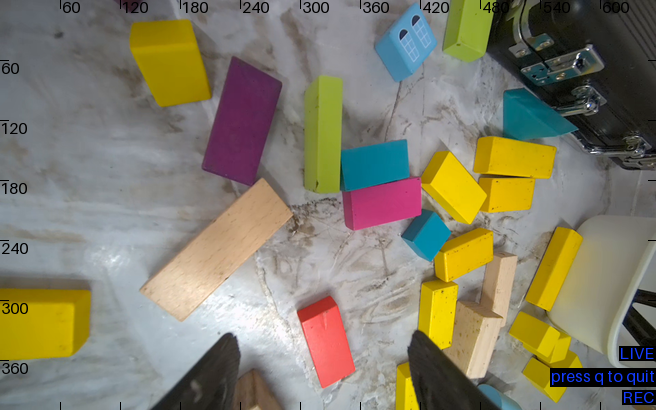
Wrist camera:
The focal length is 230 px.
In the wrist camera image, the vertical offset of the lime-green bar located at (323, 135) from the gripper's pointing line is 66 mm up.
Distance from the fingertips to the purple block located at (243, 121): 114 mm.
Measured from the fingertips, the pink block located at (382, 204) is 101 mm away.
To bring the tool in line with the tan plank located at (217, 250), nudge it left.
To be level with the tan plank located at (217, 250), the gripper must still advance 49 mm.
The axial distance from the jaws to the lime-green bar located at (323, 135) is 72 mm.
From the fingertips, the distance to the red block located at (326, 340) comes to 84 mm.
